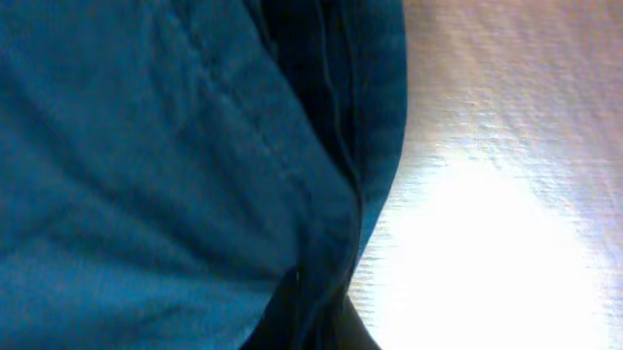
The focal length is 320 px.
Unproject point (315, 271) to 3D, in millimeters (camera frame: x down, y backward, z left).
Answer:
(28, -91, -2)

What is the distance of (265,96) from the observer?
0.082 meters

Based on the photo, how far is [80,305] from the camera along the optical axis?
0.115 m

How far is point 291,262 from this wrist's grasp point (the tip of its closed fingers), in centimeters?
1.0

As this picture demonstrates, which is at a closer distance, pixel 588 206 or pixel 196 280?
pixel 588 206

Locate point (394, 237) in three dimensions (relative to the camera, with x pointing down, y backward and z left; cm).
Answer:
(1.9, -9.2, -2.5)

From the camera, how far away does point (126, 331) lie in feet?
0.384

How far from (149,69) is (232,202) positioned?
0.042 meters

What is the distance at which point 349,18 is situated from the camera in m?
0.072

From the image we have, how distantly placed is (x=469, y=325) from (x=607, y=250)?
44 millimetres

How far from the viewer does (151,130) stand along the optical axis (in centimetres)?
8.9

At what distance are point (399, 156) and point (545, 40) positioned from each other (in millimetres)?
41

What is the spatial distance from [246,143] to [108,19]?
4.7cm

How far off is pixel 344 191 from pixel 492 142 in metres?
0.039

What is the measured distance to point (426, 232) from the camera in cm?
9.0

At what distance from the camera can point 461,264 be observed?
0.304 feet

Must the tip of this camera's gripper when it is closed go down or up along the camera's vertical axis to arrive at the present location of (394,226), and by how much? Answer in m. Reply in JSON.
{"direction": "up", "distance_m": 0.020}

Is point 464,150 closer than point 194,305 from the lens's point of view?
Yes

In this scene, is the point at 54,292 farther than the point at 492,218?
Yes

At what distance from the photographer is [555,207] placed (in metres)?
0.083

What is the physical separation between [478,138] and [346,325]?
5.5cm

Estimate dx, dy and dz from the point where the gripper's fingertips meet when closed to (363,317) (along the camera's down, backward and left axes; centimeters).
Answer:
(1.3, -0.9, -1.8)

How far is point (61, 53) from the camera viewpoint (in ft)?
0.277

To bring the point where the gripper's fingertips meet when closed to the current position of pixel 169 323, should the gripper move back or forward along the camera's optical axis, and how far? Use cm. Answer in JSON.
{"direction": "forward", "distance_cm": 1.9}

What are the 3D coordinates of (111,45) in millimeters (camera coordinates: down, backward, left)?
(-34, -82, 52)
